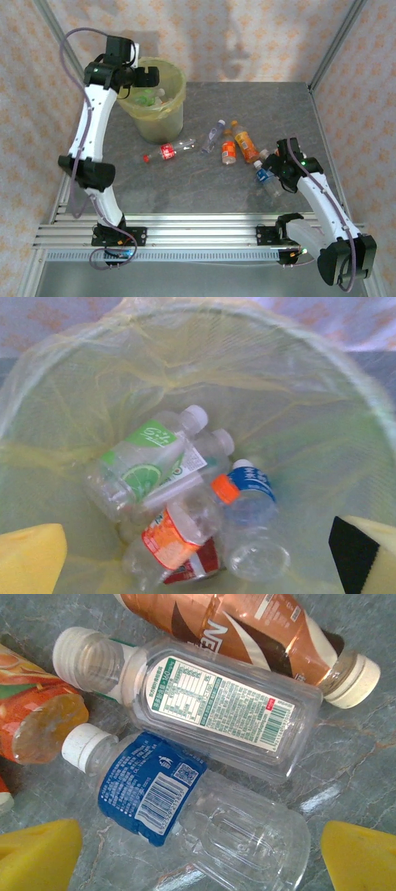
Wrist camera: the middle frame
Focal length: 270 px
Query: how much left or right till im lined up with the green-labelled bottle at [145, 460]
Report lengths in cm. Roughly is fine. Format: JSON Count left as positive.
Result: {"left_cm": 5}
Query: Q: in the gripper frame, how should the end effector translate to align with the orange-labelled bottle at [172, 539] in cm? Roughly is fine. Format: JSON Use signs: + is left and up.
Result: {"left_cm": 2, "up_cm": -15}
Query: In this picture, how far from the camera is the green-labelled bottle at [145, 460] in cm? Roughly is fine. Format: JSON
Result: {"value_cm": 26}
Query: Given the gripper's current pointing direction, how far ahead of the fingertips is the orange-labelled bottle at [172, 539] in cm? Roughly is fine. Format: JSON
Result: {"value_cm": 13}
Query: Ignoring left-right and up-down, how far ahead of the fingers along the gripper's axis is the orange-capped bottle at [202, 511] in cm? Roughly is fine. Format: JSON
Result: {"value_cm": 15}
